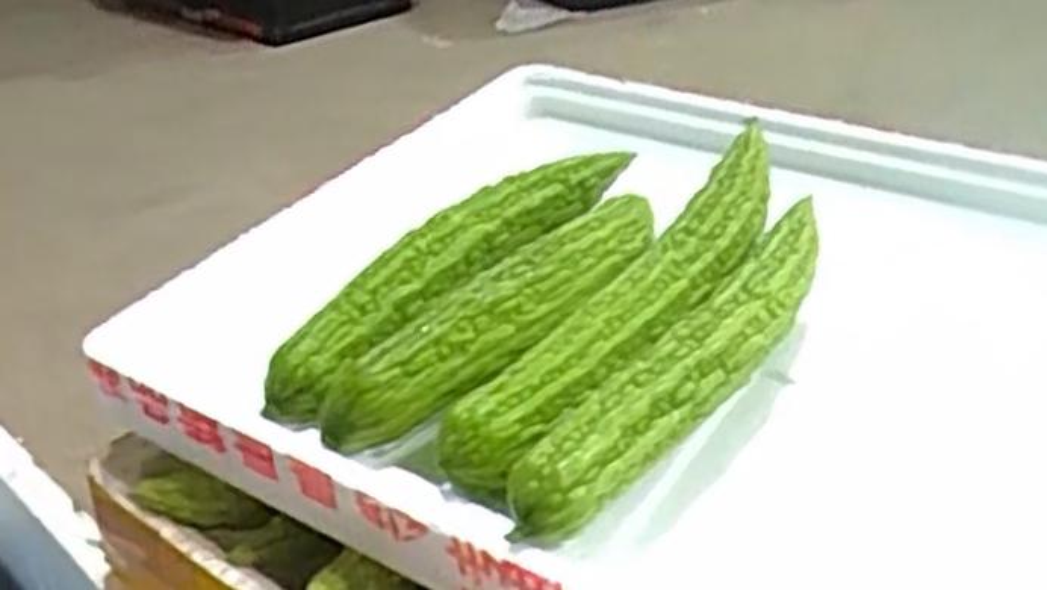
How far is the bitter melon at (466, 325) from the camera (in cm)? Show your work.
Endpoints: (321, 438), (652, 213)
Physical size ≈ 20.6 cm
Apparent size = √((652 - 321)² + (438 - 213)²) = 400 px
Focal length ≈ 1110 px
Distance = focal length × physical size / apparent size = 1110 × 20.6 / 400 = 57.2 cm
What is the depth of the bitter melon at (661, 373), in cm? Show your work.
Endpoints: (508, 537), (817, 253)
Physical size ≈ 20.1 cm
Apparent size = √((817 - 508)² + (537 - 253)²) = 420 px
Distance = focal length × physical size / apparent size = 1110 × 20.1 / 420 = 53.1 cm
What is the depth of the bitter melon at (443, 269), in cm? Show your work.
Endpoints: (264, 417), (612, 152)
Physical size ≈ 24.5 cm
Apparent size = √((612 - 264)² + (417 - 152)²) = 437 px
Distance = focal length × physical size / apparent size = 1110 × 24.5 / 437 = 62.2 cm
